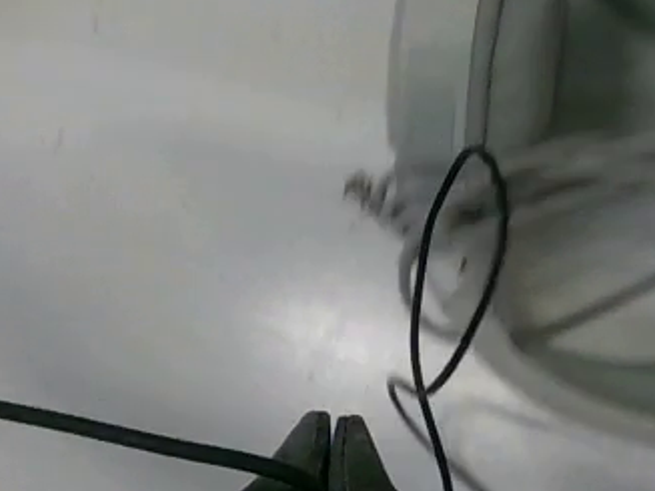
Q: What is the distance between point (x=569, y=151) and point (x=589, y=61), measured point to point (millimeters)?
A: Just about 90 mm.
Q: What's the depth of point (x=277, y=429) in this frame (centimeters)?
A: Roughly 32.3 cm.
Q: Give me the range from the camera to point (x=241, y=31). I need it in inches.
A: Roughly 14.8 in.
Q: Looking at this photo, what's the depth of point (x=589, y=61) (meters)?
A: The camera is 0.305 m from point (x=589, y=61).
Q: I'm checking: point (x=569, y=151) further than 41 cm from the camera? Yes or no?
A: no
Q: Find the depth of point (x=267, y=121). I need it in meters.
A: Roughly 0.360 m.
